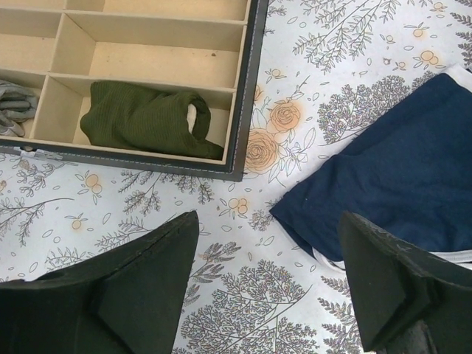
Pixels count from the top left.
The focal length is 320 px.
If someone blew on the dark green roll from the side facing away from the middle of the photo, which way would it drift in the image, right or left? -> Right
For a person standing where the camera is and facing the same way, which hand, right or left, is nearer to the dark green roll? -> Left
